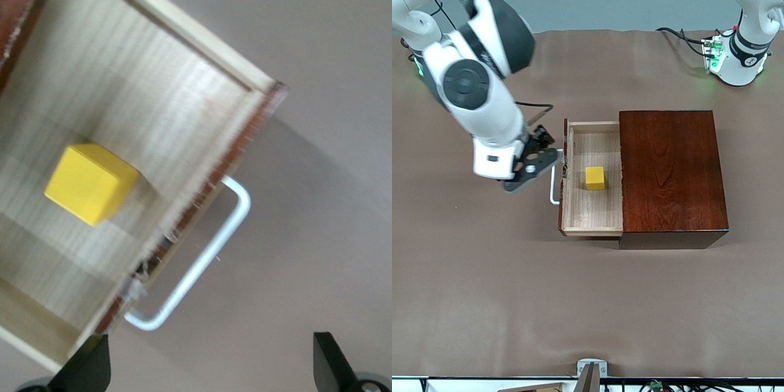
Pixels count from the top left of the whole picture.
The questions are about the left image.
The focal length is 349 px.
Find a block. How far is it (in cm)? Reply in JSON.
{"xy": [89, 185], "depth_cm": 27.7}
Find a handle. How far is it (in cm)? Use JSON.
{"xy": [201, 261], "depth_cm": 31.9}
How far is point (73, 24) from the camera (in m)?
0.298
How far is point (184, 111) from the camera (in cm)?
30.6
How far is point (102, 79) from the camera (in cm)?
30.6
